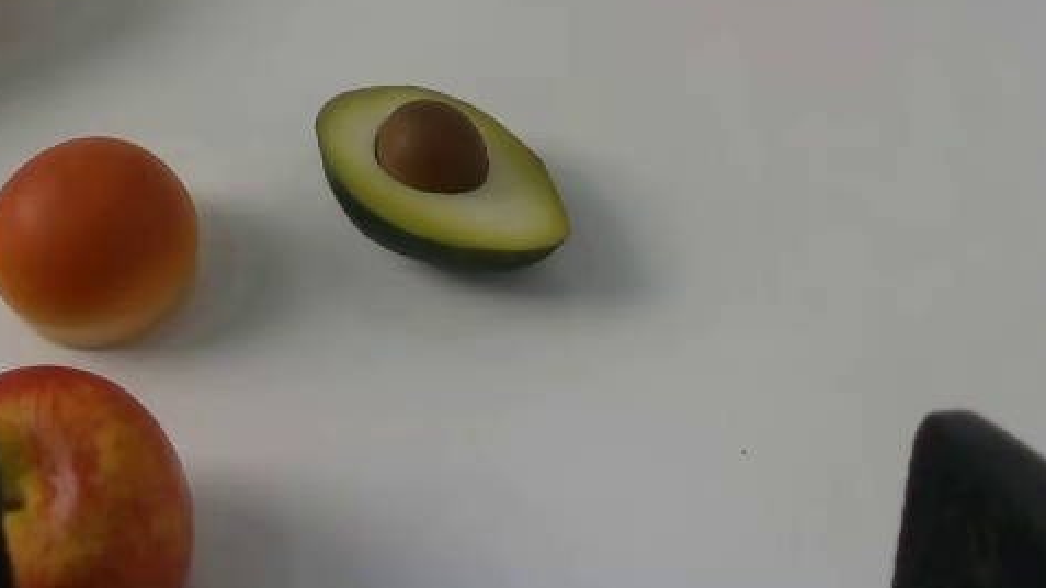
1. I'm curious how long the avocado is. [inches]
approximately 3.3 in
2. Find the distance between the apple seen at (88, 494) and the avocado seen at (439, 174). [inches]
approximately 6.0 in
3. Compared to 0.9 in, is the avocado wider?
yes
